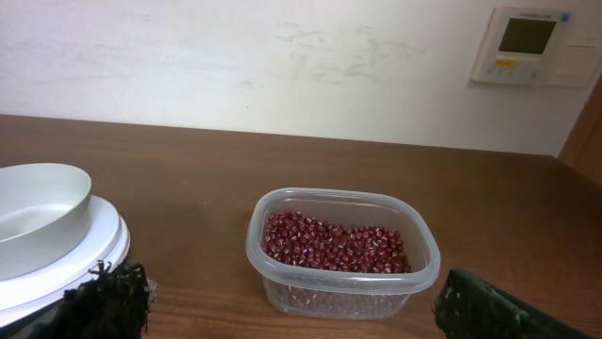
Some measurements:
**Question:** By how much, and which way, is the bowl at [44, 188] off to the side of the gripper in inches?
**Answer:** 10.0 inches left.

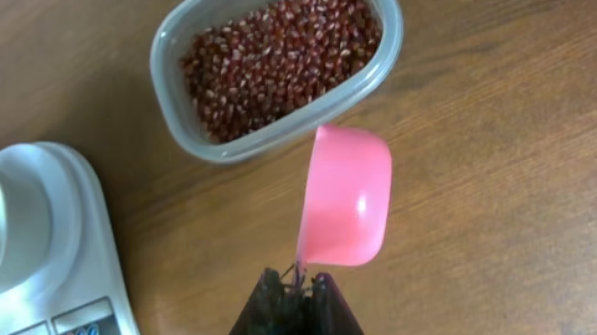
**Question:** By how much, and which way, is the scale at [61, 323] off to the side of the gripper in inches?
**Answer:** 8.2 inches left.

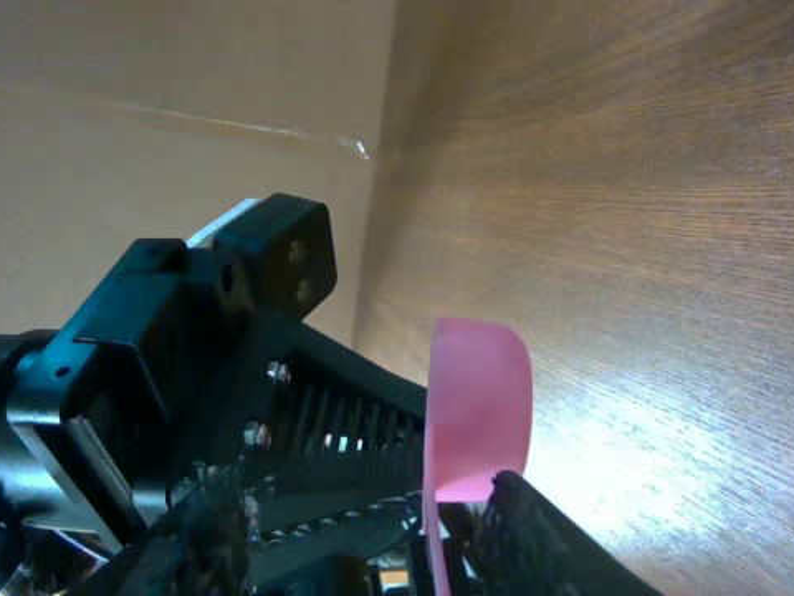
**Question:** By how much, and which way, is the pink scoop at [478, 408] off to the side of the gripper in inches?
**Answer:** 0.9 inches right.

